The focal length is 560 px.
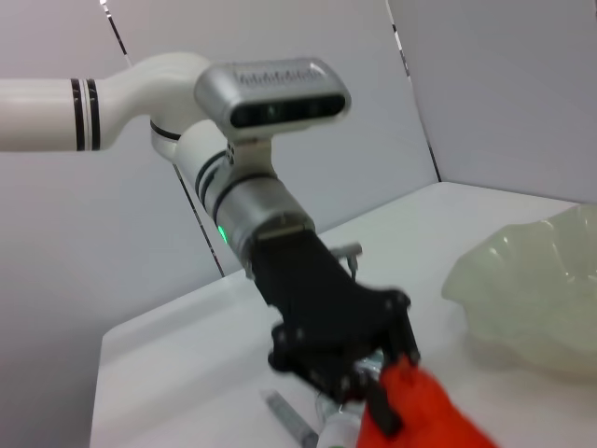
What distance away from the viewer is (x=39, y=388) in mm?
846

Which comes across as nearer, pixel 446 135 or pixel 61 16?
pixel 61 16

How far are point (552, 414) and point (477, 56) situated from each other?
0.500 m

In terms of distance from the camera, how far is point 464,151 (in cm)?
86.0

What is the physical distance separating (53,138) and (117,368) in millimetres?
357

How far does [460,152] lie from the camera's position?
87.3cm

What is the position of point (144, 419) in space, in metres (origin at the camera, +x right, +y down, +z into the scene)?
(-0.157, 0.189, 0.555)

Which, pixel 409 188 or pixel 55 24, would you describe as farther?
pixel 409 188

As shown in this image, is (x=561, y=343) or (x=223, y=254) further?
(x=223, y=254)

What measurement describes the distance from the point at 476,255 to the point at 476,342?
0.242ft

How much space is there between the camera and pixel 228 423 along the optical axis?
1.626ft

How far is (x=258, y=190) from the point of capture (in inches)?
16.34

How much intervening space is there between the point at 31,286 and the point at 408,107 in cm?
63.3

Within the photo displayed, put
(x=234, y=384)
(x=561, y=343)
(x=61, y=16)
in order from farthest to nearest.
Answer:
1. (x=61, y=16)
2. (x=234, y=384)
3. (x=561, y=343)

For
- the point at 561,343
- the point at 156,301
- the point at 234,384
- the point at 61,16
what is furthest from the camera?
the point at 156,301

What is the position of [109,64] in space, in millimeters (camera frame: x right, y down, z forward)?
(-267, -220, 780)

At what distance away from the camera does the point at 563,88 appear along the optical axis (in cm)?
61.8

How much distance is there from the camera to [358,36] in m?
0.874

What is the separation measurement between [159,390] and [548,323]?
15.33 inches

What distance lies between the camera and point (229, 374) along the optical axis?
22.75 inches

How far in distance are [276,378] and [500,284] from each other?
0.222 meters

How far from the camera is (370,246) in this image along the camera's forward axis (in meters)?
0.786

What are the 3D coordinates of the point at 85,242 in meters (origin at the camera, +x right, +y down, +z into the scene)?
(-0.317, 0.024, 0.822)
